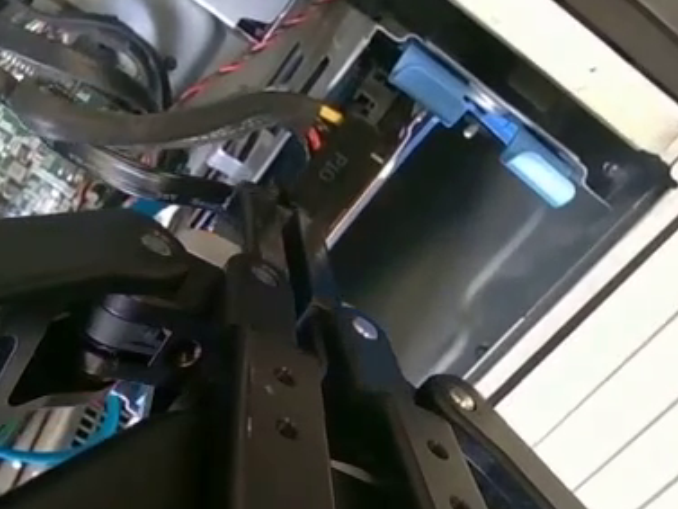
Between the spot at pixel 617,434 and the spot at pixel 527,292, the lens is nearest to the spot at pixel 527,292.
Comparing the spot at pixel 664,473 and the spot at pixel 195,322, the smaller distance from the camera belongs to the spot at pixel 195,322.
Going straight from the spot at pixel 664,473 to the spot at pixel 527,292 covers 27.3cm.
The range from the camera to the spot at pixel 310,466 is 8.1cm.
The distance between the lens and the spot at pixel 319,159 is 15.9cm.
